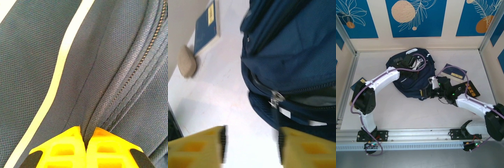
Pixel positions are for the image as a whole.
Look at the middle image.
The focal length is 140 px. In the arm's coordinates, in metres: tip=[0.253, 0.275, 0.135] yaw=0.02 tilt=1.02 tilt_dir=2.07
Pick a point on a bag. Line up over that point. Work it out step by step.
Bag: at (307, 45)
Spot straight below the gripper: (308, 137)
Gap right in the image ≈ 0.032 m
Gap up in the image ≈ 0.097 m
Image right, in the arm's axes = (cos(yaw), sin(yaw)) = (cos(0.02), sin(0.02)) = (1.000, 0.020)
Image up, in the arm's axes = (-sin(yaw), cos(yaw)) = (-0.020, 1.000)
Move = gap right × image right + gap up × image up = 0.032 × (1.000, 0.020) + 0.097 × (-0.020, 1.000) = (0.030, 0.098) m
Target = tip + move = (0.253, 0.275) + (0.030, 0.098) = (0.283, 0.373) m
Distance to move = √(0.030² + 0.098²) = 0.102 m
Already lined up (within 0.02 m)? 0.102 ≥ 0.02, so no
